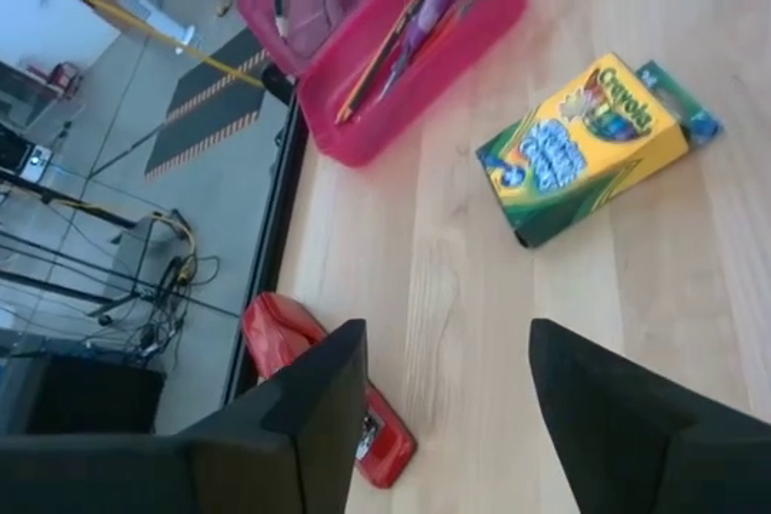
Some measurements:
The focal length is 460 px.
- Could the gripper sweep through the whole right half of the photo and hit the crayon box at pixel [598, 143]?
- yes
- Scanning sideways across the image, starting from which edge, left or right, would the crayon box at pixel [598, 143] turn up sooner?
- right
